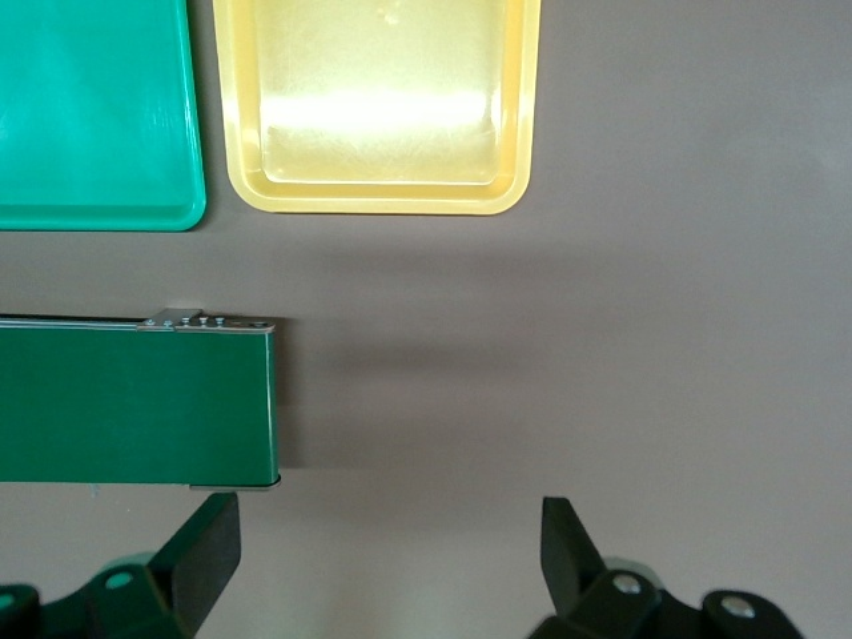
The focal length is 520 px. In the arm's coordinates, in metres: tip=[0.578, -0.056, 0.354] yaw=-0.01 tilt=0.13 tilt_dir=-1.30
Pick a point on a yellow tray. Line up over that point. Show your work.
Yellow tray: pixel (380, 107)
Spot straight below the gripper: (401, 296)
Offset right in the image: about -0.015 m
Offset up in the image: about 0.174 m
Image right, in the arm's axes = (cos(yaw), sin(yaw)) = (cos(-0.01), sin(-0.01)) = (1.000, -0.010)
Image up, in the arm's axes = (-sin(yaw), cos(yaw)) = (0.010, 1.000)
Move = offset right * image right + offset up * image up = -0.015 * (1.000, -0.010) + 0.174 * (0.010, 1.000) = (-0.013, 0.174) m
New position = tip + move = (0.578, -0.056) + (-0.013, 0.174) = (0.565, 0.118) m
Length of the move = sqrt((-0.013)^2 + 0.174^2) = 0.174 m
Lined up already (within 0.02 m)? 0.174 >= 0.02, so no
